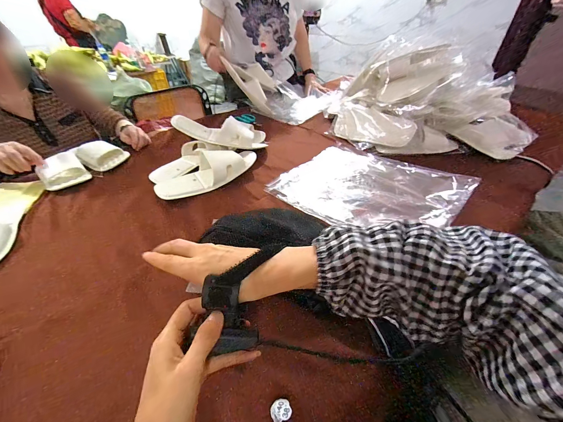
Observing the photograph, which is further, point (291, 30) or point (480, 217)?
point (291, 30)

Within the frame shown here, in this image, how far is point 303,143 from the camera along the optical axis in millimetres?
787

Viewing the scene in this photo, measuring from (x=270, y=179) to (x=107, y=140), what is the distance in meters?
0.814

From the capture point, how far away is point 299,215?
51.6 cm

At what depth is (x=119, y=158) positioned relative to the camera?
29.21 inches

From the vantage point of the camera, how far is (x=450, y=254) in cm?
23.2

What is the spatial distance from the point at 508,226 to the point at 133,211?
976 millimetres

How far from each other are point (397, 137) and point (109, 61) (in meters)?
2.622

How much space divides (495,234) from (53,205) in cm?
87.5

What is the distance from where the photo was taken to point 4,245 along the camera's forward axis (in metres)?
0.488

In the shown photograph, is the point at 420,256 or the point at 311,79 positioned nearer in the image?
the point at 420,256

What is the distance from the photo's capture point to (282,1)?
0.986 meters

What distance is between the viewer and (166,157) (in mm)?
781

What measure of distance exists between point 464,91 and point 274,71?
0.722 meters

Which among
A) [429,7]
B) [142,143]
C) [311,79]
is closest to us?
[142,143]

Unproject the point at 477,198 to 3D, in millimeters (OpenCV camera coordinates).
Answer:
(590, -37, 727)

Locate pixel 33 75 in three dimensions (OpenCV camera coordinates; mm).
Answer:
(-841, -458, 820)

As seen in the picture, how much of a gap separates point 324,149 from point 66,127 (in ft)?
3.084

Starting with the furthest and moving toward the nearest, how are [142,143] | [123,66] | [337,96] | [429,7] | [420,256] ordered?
1. [123,66]
2. [429,7]
3. [337,96]
4. [142,143]
5. [420,256]

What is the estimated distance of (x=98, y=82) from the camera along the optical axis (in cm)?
91.0

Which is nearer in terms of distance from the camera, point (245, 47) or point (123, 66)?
point (245, 47)

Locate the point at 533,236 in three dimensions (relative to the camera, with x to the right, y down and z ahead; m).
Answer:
(0.642, 0.066, 0.616)

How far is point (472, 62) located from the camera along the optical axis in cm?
67.2
